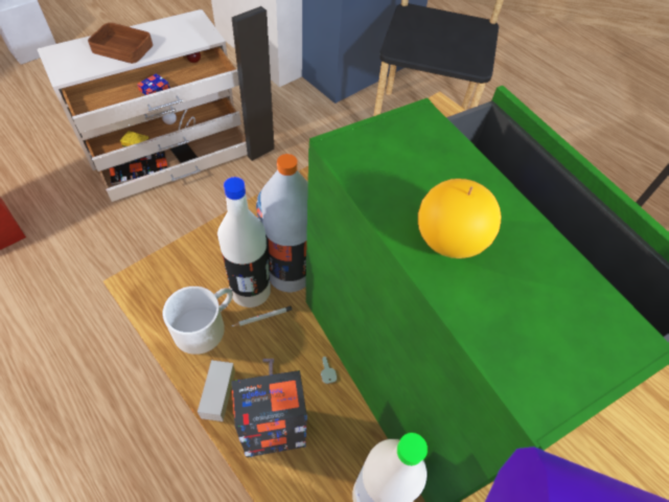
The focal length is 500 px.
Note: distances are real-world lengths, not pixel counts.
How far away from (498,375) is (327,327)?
0.46 meters

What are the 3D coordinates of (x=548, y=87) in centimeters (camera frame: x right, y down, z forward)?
(111.8, -85.5, 263.2)

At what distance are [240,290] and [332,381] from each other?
0.750 feet

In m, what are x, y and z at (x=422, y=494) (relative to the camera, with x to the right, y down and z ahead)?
(0.136, 0.374, 0.775)

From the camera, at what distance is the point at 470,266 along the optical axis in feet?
1.76

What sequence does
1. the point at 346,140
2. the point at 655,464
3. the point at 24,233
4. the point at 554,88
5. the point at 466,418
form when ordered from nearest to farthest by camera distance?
the point at 466,418 → the point at 346,140 → the point at 655,464 → the point at 24,233 → the point at 554,88

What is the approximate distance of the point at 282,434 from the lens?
0.73 meters

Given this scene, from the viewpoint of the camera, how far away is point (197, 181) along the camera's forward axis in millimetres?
2125

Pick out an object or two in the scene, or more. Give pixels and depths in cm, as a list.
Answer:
- mug (195,316): 93.1 cm
- bottle (285,225): 80.2 cm
- block (216,391): 82.1 cm

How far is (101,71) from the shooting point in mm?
1842

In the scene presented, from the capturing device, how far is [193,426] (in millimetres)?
1556

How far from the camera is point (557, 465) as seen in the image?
20.5cm

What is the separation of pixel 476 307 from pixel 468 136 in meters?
0.36

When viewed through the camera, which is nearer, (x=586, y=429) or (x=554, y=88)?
(x=586, y=429)

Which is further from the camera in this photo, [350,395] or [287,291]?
[287,291]

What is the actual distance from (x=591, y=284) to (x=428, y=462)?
337 mm

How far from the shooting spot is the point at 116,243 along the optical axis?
1924 millimetres

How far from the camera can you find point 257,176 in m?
2.16
